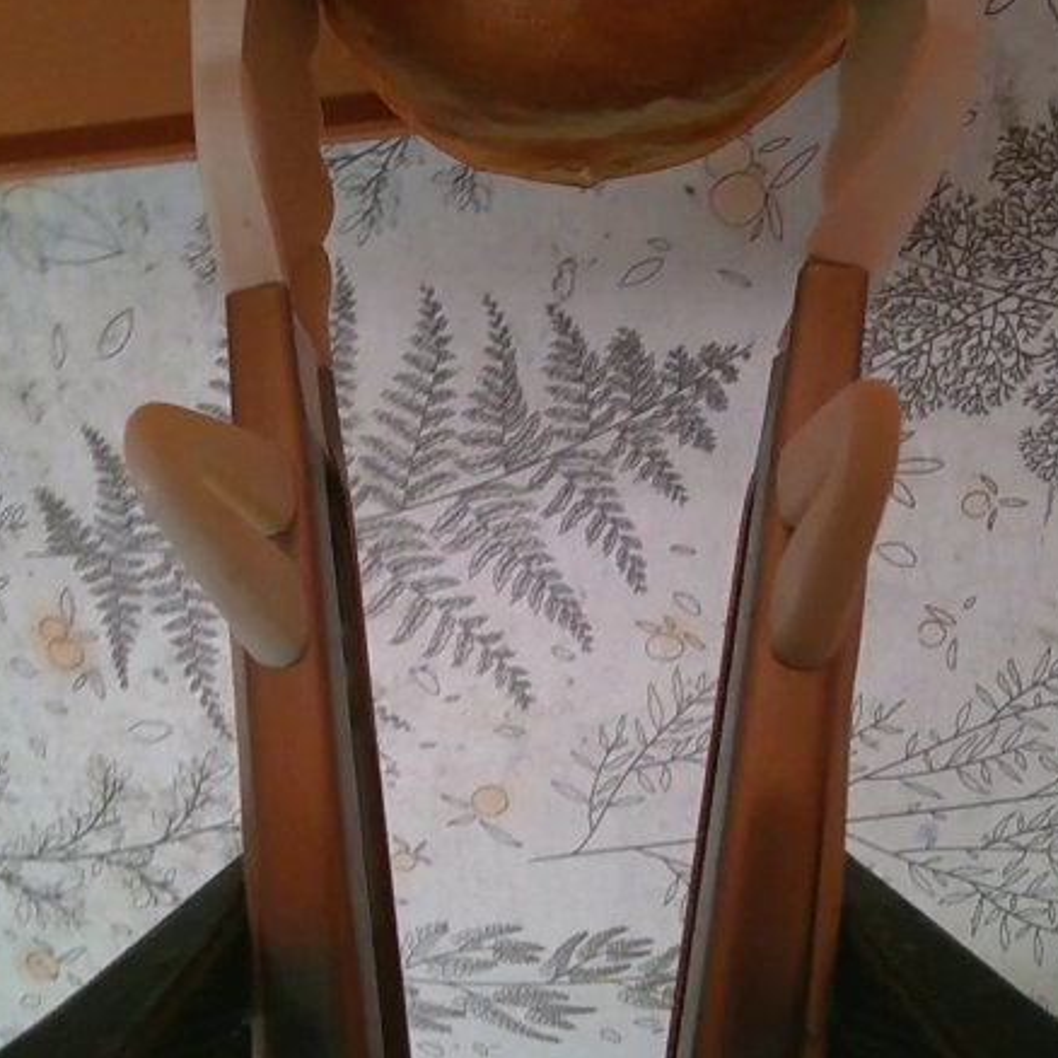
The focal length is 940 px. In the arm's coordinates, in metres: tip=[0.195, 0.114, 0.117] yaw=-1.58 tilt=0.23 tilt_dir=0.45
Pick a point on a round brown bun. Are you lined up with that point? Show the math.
Round brown bun: pixel (585, 80)
Where the gripper would land: (582, 583)
Error right in the picture ≈ 0.004 m
Error up in the picture ≈ 0.084 m
Picture right, in the arm's axes = (cos(yaw), sin(yaw)) = (cos(-1.58), sin(-1.58)) = (-0.009, -1.000)
Picture up, in the arm's axes = (-sin(yaw), cos(yaw)) = (1.000, -0.009)
Move = error right × picture right + error up × picture up = 0.004 × (-0.009, -1.000) + 0.084 × (1.000, -0.009) = (0.084, -0.005) m
New position = tip + move = (0.195, 0.114) + (0.084, -0.005) = (0.279, 0.109) m
Distance to move = √(0.084² + (-0.005)²) = 0.084 m
Lined up (within 0.02 m)? 0.084 ≥ 0.02, so no
